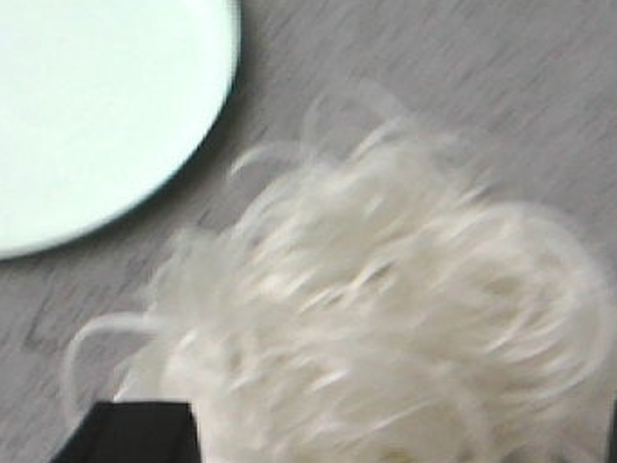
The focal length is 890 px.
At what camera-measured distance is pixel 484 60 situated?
0.370 metres

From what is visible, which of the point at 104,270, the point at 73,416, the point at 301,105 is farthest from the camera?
the point at 301,105

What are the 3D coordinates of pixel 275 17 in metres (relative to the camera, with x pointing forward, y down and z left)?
(0.381, -0.091, 0.014)

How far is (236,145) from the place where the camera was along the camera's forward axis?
356mm

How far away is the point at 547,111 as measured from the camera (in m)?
0.359

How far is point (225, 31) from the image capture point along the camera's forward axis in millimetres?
360

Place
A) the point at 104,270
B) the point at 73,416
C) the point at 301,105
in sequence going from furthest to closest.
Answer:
the point at 301,105 > the point at 104,270 > the point at 73,416

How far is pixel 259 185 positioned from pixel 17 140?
0.097 metres

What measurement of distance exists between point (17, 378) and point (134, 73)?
0.421ft

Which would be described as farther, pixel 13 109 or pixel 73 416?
pixel 13 109

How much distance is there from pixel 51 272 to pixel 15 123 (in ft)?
0.214

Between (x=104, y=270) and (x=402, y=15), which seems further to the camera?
(x=402, y=15)

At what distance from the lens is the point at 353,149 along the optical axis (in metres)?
0.353

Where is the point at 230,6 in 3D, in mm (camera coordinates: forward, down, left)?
(361, -91, 31)

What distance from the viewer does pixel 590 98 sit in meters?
0.361

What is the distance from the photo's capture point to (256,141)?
1.169ft

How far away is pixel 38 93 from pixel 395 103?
0.143 m

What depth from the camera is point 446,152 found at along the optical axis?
13.85 inches

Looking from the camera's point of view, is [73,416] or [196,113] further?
[196,113]

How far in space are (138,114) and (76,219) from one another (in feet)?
0.164

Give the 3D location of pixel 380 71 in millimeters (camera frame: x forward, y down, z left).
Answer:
(368, -67, -30)

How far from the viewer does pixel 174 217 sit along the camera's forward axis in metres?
0.344

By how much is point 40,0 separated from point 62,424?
0.589 ft
